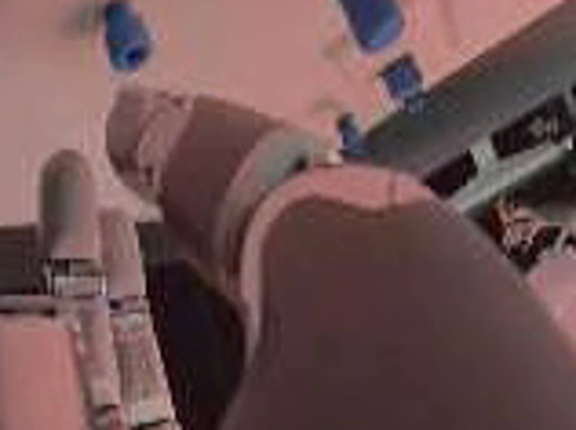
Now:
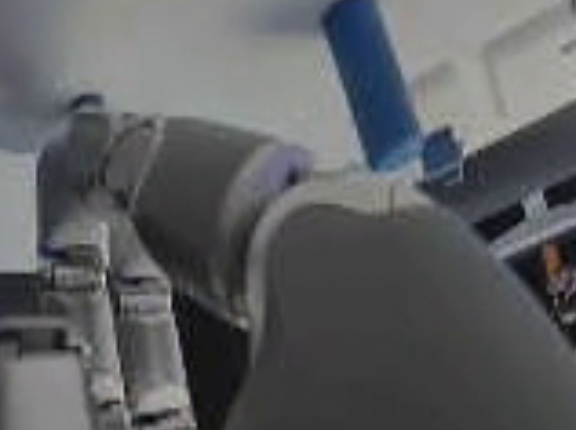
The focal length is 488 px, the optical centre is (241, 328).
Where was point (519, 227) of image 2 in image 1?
[475, 179]
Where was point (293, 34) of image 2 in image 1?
out of view
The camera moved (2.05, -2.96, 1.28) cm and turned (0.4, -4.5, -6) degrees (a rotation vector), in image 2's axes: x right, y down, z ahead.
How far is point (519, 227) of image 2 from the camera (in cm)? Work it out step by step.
In image 1: (475, 179)
Lens distortion: too large to triangulate
Depth by eye ≈ 145.2 cm
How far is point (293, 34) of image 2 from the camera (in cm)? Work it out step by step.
In image 1: out of view, so can't triangulate
Depth by eye ≈ 13.4 cm
